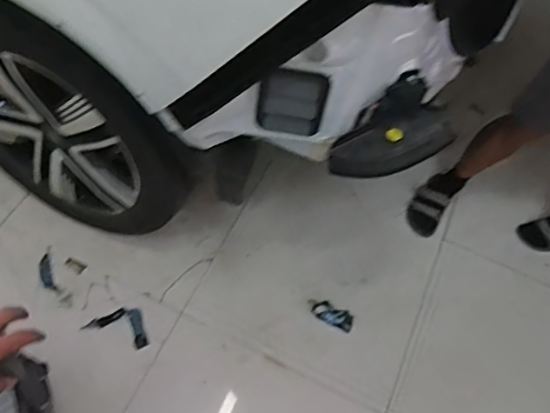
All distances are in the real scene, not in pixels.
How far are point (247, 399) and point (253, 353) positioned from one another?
0.409 feet

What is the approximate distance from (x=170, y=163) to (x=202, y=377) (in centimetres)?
57.9

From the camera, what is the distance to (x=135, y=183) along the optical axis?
4.455 feet

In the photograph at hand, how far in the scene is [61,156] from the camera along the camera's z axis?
144.4cm

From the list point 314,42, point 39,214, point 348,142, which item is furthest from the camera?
point 39,214

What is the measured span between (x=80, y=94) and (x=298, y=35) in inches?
23.46

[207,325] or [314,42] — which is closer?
[314,42]

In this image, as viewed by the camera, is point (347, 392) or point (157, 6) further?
point (347, 392)

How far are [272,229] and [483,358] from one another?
0.721m

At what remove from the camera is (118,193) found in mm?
1430

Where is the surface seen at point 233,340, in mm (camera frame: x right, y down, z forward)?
(-114, 365, 1515)

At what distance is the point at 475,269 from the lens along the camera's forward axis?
1.791 m

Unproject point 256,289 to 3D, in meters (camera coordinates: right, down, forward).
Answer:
(-0.052, 0.235, 1.585)

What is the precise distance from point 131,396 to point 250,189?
2.228 ft

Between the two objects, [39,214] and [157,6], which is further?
[39,214]

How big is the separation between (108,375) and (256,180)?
703 millimetres

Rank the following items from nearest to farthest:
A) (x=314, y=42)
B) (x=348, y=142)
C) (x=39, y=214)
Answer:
(x=314, y=42)
(x=348, y=142)
(x=39, y=214)

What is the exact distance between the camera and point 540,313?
1.740 metres

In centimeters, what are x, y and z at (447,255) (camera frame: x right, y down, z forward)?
(54.2, 15.4, 179.9)

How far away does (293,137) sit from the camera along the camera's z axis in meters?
1.084

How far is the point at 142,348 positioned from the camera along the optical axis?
1.476m

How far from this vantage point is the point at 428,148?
1060 millimetres

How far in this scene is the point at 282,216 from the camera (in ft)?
5.521
